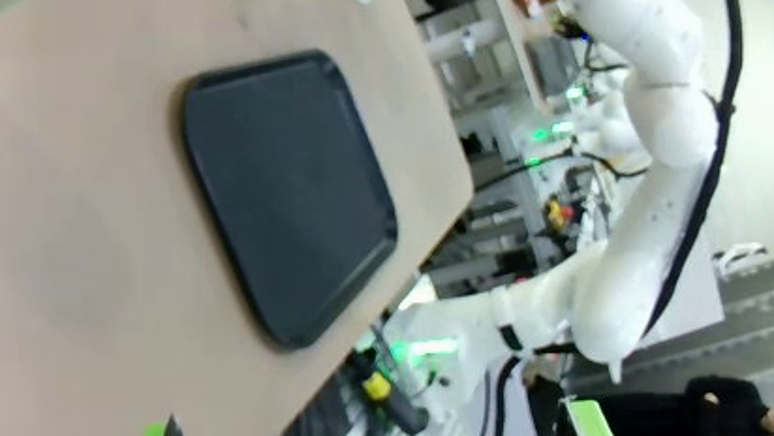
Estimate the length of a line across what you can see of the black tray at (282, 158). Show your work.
Actual size ≈ 26.3 cm
Edges: (246, 66), (343, 309)
Size in pixels = √((343 − 246)² + (309 − 66)²) = 262 px
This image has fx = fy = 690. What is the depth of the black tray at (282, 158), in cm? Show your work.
Depth = focal length × actual size ÷ size in pixels = 690 × 26.3 ÷ 262 = 69.3 cm
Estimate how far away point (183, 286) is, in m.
0.52
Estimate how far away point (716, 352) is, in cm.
401.6
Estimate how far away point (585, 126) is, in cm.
259.7
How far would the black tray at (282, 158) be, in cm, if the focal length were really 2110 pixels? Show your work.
Depth = focal length × actual size ÷ size in pixels = 2110 × 26.3 ÷ 262 = 211.8 cm
